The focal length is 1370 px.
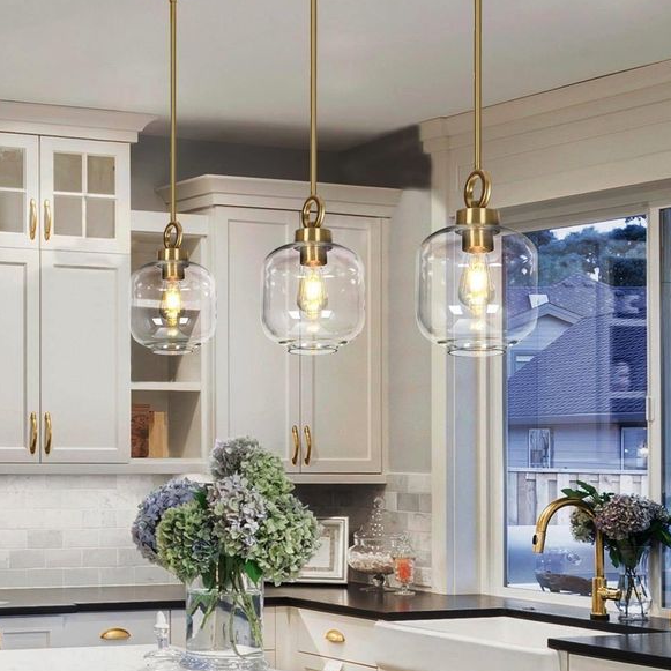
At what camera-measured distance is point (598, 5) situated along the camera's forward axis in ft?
12.6

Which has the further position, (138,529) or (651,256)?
(651,256)

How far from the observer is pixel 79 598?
489 cm

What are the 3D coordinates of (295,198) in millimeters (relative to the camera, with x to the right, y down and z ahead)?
(-160, -544, 5424)

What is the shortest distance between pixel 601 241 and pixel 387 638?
62.2 inches

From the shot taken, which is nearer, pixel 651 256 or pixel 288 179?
pixel 651 256

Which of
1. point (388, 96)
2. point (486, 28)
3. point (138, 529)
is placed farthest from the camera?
point (388, 96)

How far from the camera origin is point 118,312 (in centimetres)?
513

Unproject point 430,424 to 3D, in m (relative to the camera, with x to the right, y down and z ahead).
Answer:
(0.37, 0.34, 5.27)

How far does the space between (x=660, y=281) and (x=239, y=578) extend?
241 centimetres

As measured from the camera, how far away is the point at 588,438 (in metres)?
4.85

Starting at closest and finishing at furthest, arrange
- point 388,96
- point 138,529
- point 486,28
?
point 138,529, point 486,28, point 388,96

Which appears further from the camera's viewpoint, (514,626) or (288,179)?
(288,179)

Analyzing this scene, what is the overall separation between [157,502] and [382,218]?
3.00 metres

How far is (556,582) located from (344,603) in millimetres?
778

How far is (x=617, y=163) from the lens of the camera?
456 centimetres

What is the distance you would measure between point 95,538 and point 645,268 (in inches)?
93.2

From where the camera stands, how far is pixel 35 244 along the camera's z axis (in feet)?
16.4

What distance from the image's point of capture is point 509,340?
2345 mm

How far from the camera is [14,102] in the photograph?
4.96 meters

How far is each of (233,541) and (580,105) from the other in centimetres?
265

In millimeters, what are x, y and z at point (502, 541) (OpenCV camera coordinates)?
(634, 779, 5163)

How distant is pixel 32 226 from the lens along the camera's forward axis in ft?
16.4
